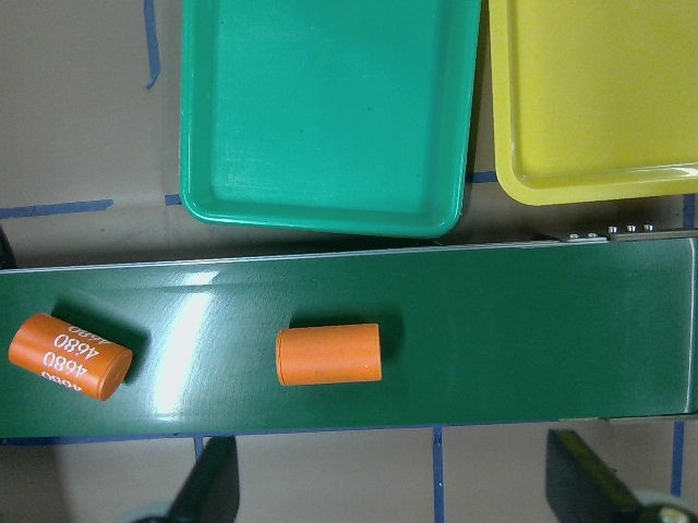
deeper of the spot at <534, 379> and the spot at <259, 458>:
The spot at <259, 458>.
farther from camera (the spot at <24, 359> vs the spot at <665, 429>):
The spot at <665, 429>.
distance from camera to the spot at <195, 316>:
426 mm.
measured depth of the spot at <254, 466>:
524 mm.
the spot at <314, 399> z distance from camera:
432 mm.
